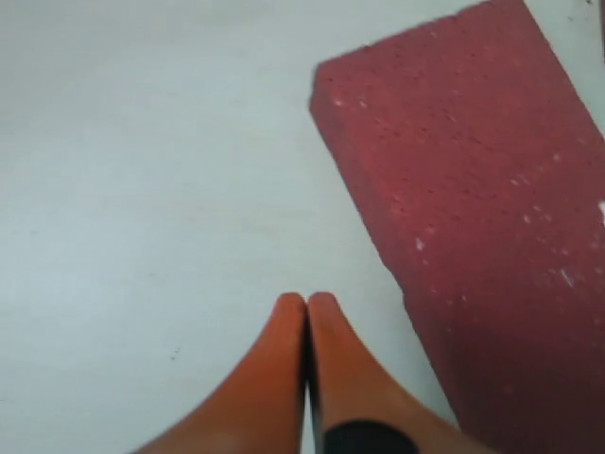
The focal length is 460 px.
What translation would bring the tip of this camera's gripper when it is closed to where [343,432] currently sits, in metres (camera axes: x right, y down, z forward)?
(0.004, -0.002, -0.058)

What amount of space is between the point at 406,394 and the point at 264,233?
0.608 feet

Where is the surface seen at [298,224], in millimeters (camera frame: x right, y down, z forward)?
(-2, 10, 257)

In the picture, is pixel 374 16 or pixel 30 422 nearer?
pixel 30 422

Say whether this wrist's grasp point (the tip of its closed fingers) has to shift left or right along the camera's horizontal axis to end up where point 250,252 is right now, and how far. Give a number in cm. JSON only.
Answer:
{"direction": "left", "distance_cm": 2.9}

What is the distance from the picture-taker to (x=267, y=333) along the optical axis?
94 millimetres

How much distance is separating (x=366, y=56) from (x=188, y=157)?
11.0 cm

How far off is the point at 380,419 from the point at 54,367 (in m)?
0.218

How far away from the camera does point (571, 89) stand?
8.92 inches

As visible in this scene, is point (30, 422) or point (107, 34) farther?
point (107, 34)

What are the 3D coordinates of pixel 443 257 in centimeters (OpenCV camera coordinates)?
(6.1, 2.2, 19.9)

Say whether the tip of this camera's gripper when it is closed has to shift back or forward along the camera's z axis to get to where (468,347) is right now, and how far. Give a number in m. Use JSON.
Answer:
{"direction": "forward", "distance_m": 0.076}

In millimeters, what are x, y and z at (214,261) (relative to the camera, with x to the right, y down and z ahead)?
(-47, 30, 249)

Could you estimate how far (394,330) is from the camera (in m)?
0.251

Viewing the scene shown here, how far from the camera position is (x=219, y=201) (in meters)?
0.255

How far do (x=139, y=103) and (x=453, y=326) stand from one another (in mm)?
199

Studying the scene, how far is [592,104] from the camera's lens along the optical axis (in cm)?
28.8

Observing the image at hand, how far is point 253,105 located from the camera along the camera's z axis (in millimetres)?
268

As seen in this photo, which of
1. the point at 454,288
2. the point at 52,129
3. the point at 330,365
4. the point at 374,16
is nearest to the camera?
the point at 330,365

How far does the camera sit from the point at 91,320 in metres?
0.237

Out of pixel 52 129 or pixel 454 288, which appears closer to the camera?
pixel 454 288

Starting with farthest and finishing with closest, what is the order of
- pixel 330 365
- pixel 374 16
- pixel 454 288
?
pixel 374 16, pixel 454 288, pixel 330 365

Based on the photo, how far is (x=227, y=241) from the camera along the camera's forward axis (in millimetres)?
251

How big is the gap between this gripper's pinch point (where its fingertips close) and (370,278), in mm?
140

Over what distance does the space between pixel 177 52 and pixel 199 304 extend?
0.469 ft

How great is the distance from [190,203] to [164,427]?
0.113m

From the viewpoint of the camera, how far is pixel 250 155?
0.859 ft
